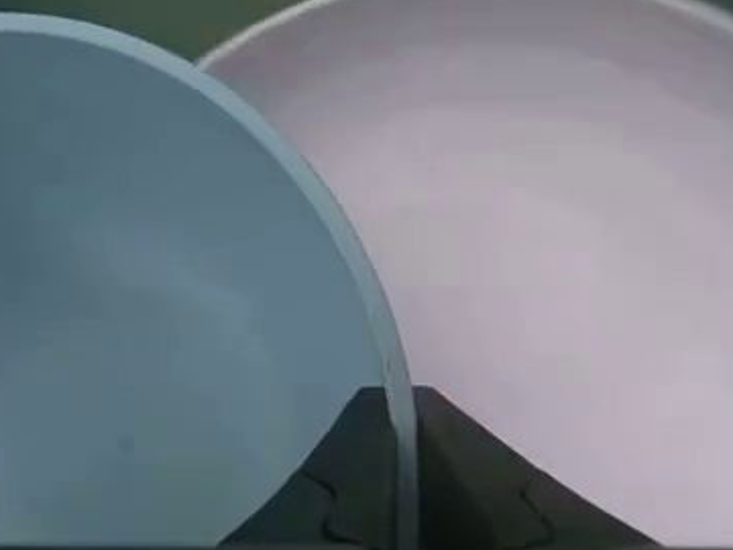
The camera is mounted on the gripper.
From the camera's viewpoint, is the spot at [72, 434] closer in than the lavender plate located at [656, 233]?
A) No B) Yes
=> B) Yes
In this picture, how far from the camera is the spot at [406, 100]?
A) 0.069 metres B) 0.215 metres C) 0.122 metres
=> B) 0.215 metres
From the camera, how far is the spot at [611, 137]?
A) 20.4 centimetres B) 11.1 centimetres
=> A) 20.4 centimetres
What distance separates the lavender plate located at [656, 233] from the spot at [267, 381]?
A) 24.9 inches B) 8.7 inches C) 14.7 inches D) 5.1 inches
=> D) 5.1 inches
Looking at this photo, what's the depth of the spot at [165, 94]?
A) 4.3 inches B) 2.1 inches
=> A) 4.3 inches
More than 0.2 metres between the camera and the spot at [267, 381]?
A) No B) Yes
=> A) No
